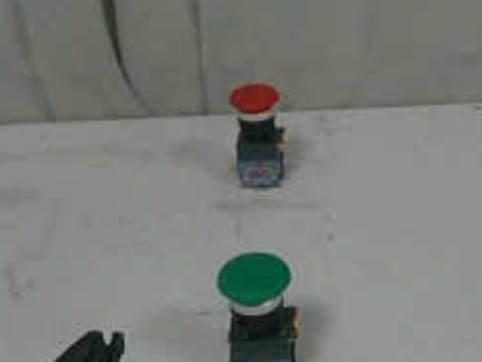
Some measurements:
Hey, how wide's the green button @ (251, 279) (centimeters)? Round it. Answer: 4 cm.
Can you measure the red button @ (251, 98) to the green button @ (251, 279) (centimeters)? Round it. Answer: 21 cm.
Could you estimate how far the green button @ (251, 279) is from the camera (centimeters)? Round it. Answer: 41 cm.
What's the depth to the red button @ (251, 98) (centimeters)? Round it. Answer: 59 cm.
